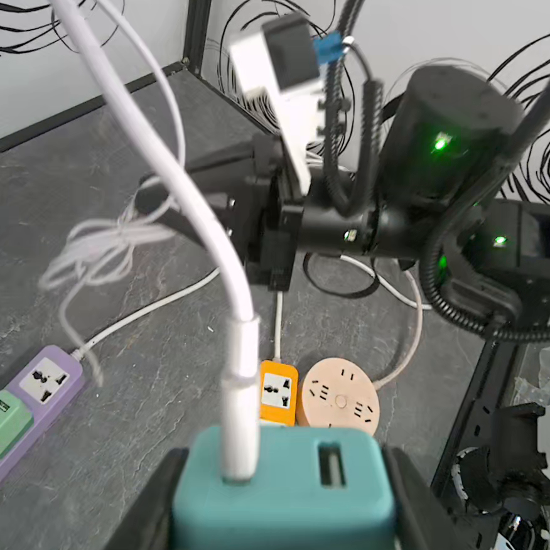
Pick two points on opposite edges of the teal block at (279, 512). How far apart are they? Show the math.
Physical size ≈ 3.8 cm
Edge pixels: (172, 512), (395, 512)
Size in pixels = 395 − 172 = 223 px
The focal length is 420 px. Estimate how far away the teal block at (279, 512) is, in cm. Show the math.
Depth = focal length × physical size ÷ size in pixels = 420 × 3.8 ÷ 223 = 7.2 cm
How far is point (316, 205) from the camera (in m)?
0.270
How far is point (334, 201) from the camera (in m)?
0.267
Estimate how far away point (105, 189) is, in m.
0.612
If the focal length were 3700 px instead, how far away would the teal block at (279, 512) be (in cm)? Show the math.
Depth = focal length × physical size ÷ size in pixels = 3700 × 3.8 ÷ 223 = 63.0 cm
